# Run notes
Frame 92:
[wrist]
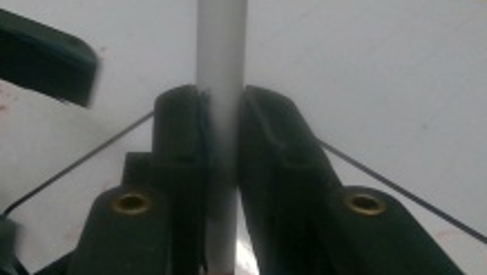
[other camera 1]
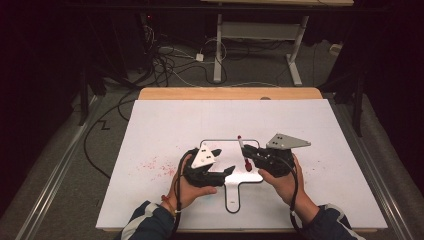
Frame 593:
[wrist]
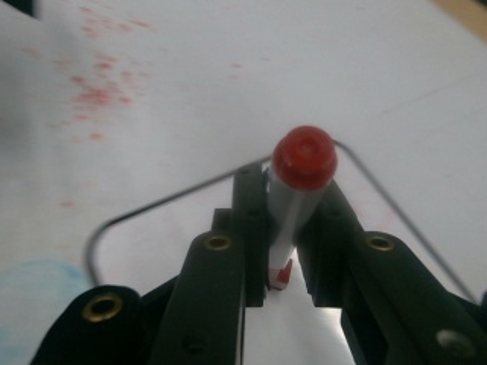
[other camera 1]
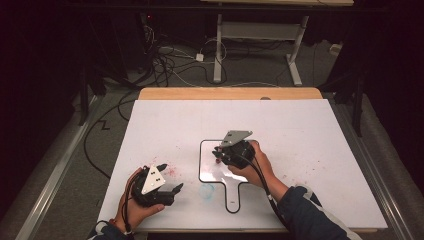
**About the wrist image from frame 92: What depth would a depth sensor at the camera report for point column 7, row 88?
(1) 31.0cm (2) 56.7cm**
(1)

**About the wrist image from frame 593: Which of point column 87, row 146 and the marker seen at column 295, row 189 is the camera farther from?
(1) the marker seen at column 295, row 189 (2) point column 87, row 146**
(2)

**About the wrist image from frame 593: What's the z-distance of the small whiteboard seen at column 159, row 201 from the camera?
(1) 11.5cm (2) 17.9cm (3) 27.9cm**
(2)

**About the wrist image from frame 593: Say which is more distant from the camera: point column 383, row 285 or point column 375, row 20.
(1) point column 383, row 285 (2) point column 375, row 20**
(2)

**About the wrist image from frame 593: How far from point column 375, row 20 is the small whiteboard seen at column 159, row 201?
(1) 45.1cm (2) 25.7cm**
(2)

